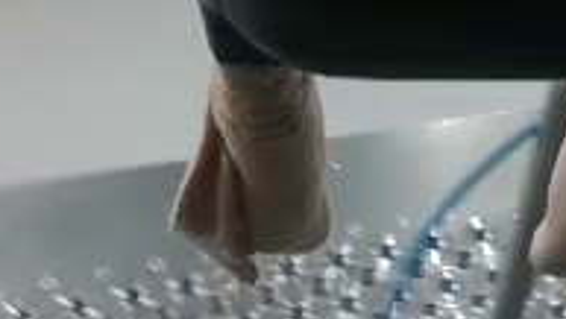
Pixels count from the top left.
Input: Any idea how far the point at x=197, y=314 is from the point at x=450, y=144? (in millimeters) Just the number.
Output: 131
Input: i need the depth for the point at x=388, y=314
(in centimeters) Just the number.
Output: 34.1
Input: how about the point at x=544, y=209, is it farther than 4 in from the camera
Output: yes
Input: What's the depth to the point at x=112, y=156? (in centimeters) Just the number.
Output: 39.7
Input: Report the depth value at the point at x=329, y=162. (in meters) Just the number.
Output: 0.386
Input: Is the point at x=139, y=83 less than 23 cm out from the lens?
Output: no
